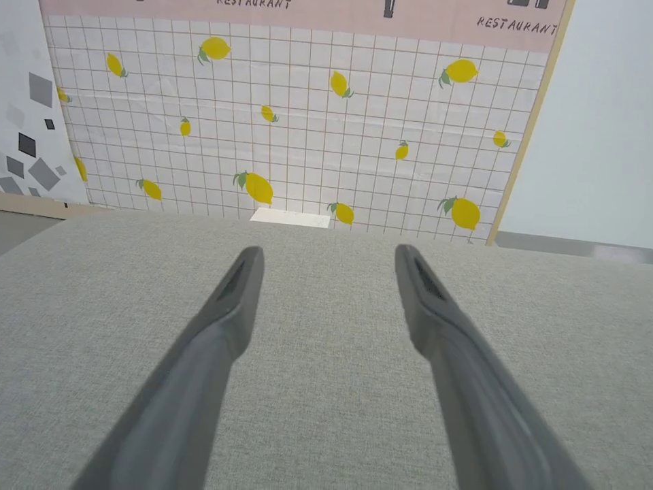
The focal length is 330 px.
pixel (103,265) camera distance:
0.325 meters
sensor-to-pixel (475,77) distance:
0.715 meters
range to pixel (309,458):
0.190 meters
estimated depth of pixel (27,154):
0.894 meters
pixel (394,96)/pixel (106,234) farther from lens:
pixel (394,96)
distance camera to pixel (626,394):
0.241 meters
